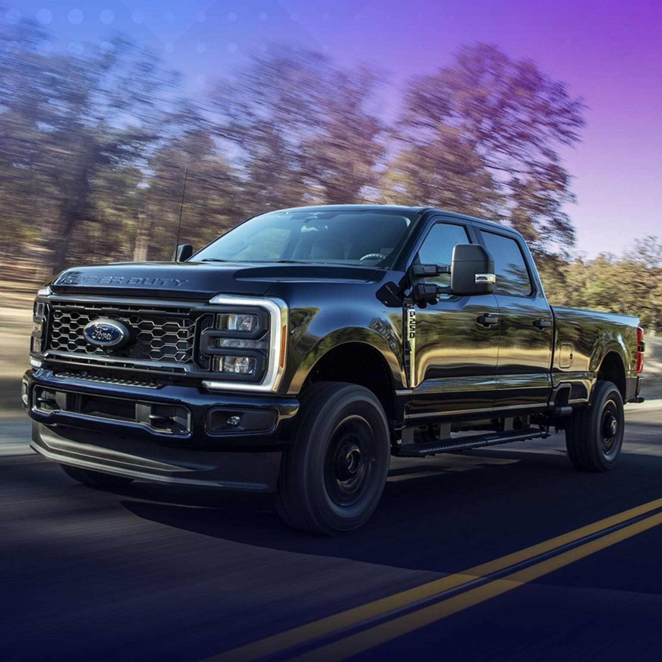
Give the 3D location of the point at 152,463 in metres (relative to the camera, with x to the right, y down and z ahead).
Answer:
(-0.98, 0.73, 5.22)

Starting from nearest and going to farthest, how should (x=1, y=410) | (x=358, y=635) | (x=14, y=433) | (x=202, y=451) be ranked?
(x=358, y=635)
(x=202, y=451)
(x=14, y=433)
(x=1, y=410)

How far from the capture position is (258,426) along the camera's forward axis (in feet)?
16.8

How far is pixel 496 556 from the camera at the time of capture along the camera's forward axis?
17.5 feet

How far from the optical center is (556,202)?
22.9 metres

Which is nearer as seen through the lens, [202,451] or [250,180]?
[202,451]

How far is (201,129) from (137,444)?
41.9ft

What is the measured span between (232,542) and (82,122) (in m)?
11.9

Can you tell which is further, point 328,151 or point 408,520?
point 328,151

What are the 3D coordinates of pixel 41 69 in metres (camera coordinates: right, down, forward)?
(-4.62, -4.18, 15.15)

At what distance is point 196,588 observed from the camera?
443 cm

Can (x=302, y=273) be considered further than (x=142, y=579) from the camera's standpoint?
Yes

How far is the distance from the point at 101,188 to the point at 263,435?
11.8 m

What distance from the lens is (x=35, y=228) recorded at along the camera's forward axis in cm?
1551

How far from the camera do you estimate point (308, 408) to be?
5.38 metres

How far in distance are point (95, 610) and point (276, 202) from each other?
14275 mm

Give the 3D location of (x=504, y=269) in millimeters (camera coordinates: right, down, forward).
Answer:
(1409, -503, 7730)

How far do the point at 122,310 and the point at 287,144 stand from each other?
13.4 metres

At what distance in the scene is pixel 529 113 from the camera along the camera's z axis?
22.5 metres

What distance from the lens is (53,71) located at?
50.1ft

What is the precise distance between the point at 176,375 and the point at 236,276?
25.8 inches

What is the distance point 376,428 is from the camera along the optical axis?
5828 mm

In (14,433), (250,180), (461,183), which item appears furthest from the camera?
(461,183)
